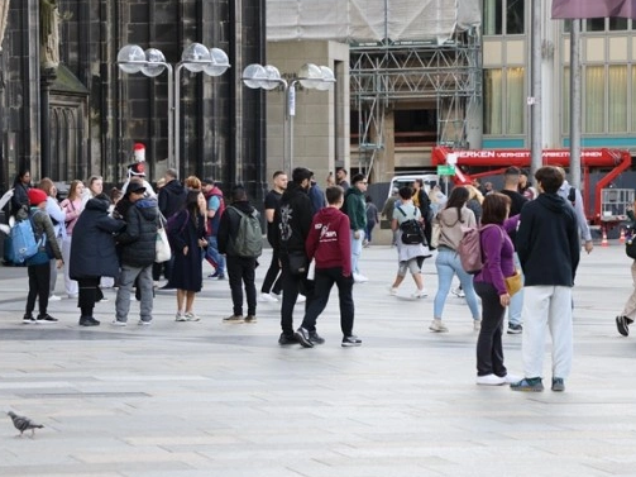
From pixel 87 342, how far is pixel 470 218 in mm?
4562

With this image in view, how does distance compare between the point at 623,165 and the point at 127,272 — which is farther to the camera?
the point at 623,165

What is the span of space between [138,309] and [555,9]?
602 inches

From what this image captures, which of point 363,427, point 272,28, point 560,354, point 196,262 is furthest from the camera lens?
point 272,28

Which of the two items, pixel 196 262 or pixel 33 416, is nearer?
pixel 33 416

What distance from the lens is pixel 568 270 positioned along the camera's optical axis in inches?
559

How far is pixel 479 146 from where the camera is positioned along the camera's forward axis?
3060 inches

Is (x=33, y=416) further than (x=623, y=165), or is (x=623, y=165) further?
(x=623, y=165)

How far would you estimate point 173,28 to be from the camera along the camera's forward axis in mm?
45936

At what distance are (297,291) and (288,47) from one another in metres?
41.2

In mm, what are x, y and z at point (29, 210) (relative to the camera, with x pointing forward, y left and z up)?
(21163, 3236, 312)

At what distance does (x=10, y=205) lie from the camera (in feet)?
94.8

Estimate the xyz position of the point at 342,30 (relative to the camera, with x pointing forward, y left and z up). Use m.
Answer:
(65.66, -0.83, 7.19)

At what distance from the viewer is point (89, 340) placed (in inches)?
716

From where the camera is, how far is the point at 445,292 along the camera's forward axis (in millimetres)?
19706

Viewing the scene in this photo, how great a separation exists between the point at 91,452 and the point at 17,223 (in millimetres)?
10517

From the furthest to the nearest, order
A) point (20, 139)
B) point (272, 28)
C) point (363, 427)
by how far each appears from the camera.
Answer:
point (272, 28)
point (20, 139)
point (363, 427)

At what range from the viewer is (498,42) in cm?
7767

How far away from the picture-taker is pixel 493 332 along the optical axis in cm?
1477

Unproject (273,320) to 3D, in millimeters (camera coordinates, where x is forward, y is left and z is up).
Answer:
(21325, 499, -926)

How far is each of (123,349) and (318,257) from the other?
79.8 inches

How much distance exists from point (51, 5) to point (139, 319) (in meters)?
20.8

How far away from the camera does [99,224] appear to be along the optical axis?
65.6ft
